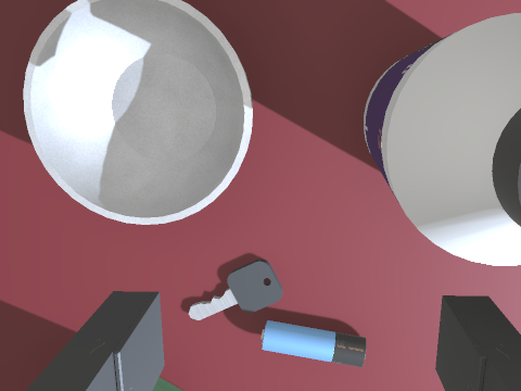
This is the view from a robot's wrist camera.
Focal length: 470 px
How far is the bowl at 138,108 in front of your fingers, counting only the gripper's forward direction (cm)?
Approx. 11.9 cm.
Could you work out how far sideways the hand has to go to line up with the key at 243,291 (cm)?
Left 2.9 cm.
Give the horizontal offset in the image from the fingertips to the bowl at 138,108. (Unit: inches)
Left 3.0 in.
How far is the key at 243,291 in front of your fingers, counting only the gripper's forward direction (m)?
Approx. 0.113 m.
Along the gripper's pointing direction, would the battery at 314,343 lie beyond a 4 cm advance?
Yes.
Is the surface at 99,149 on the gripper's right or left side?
Left.
